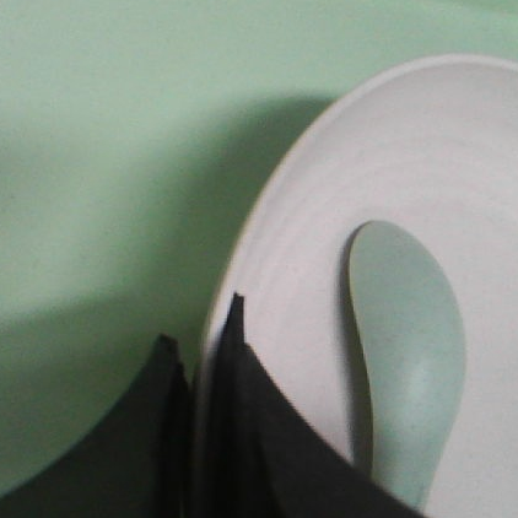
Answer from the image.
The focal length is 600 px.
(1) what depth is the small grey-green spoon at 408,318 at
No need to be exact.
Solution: That's 19 centimeters.
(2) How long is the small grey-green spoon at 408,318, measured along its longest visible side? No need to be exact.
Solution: It's 9 centimeters long.
